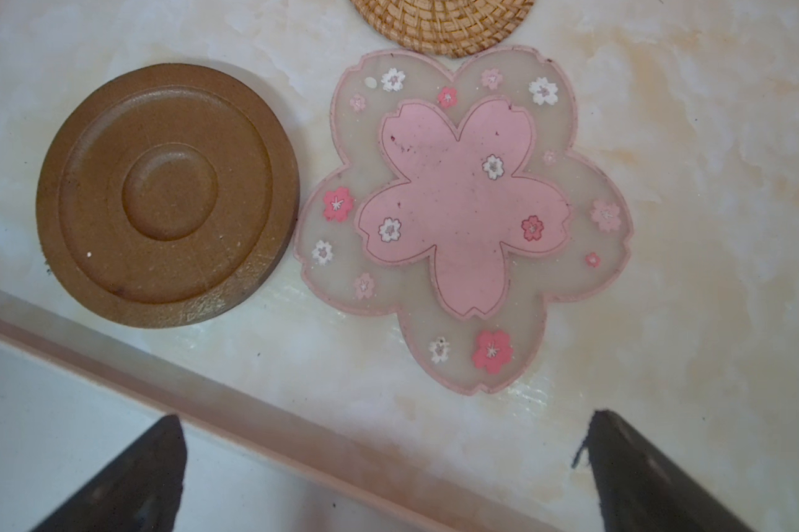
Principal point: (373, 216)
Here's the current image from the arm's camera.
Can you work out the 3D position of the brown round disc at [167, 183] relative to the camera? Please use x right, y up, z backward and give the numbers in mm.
(-97, 9, -187)
